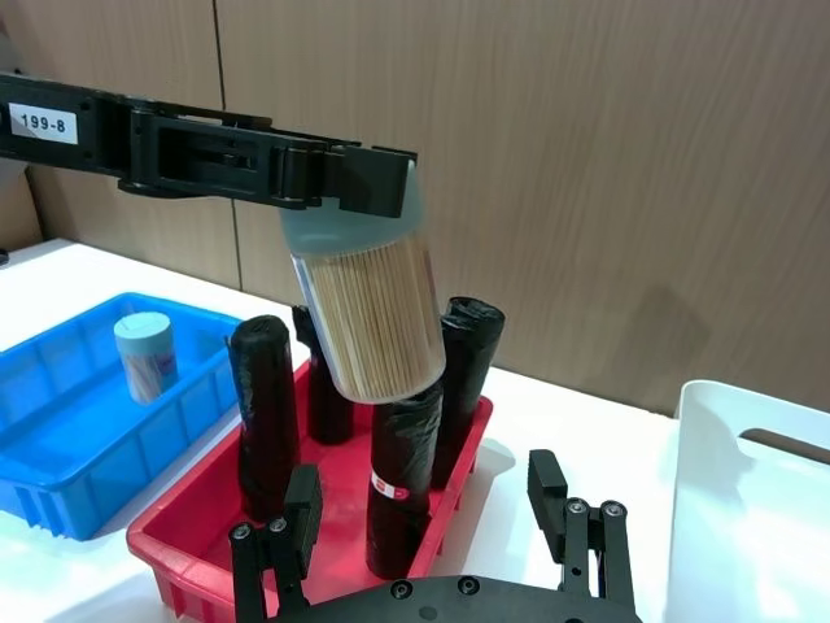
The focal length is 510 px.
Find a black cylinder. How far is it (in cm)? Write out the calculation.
Position in the image: (261, 347)
Edge pixels: (242, 420), (295, 416)
Size in the image = √((295 − 242)² + (420 − 416)²) = 53 px
True size ≈ 3.7 cm
Distance from the camera = focal length × true size ÷ size in the image = 510 × 3.7 ÷ 53 = 35.6 cm
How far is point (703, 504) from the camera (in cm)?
44.9
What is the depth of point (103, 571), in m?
0.359
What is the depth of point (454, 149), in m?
0.538
